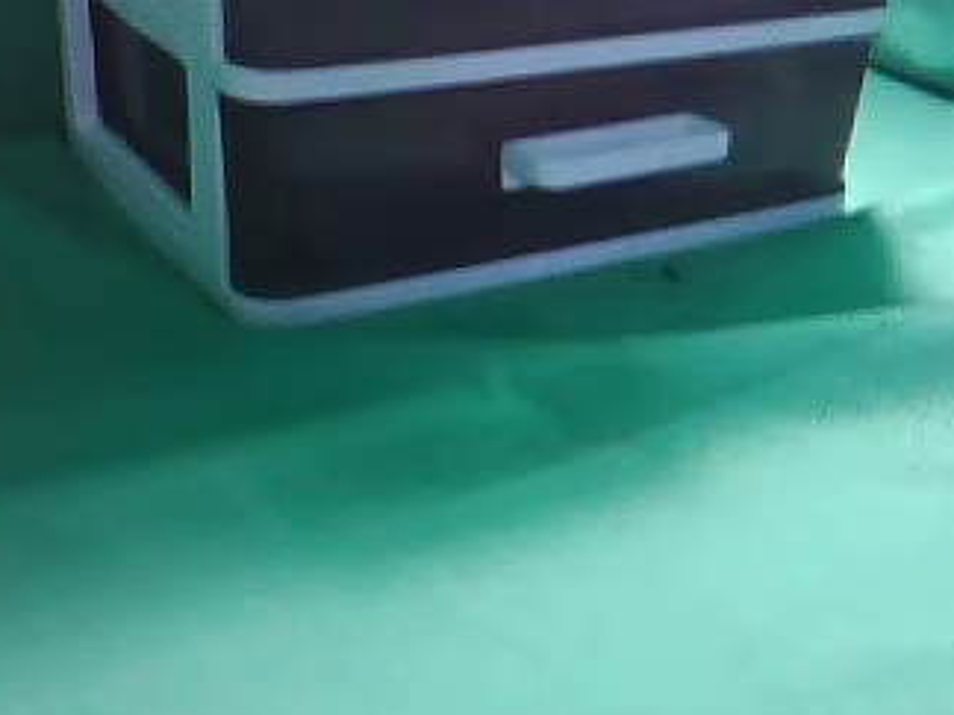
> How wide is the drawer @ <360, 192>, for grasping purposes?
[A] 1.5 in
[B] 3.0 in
B
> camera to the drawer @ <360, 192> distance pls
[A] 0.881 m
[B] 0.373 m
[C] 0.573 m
C
